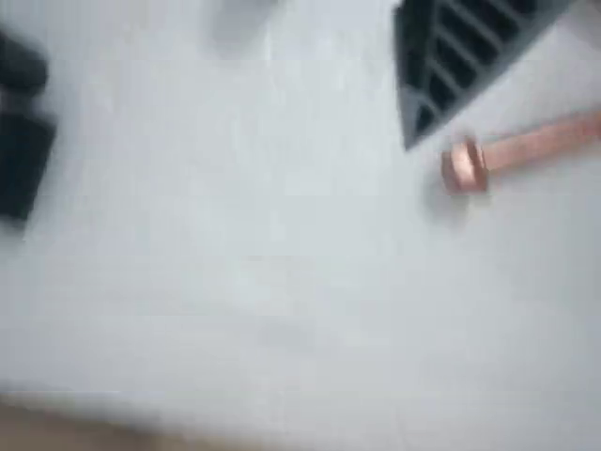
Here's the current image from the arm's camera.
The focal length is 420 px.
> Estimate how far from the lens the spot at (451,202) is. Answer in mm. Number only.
254
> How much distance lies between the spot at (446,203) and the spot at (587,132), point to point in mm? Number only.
81
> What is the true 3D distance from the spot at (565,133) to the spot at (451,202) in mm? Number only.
69
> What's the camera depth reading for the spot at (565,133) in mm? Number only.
231
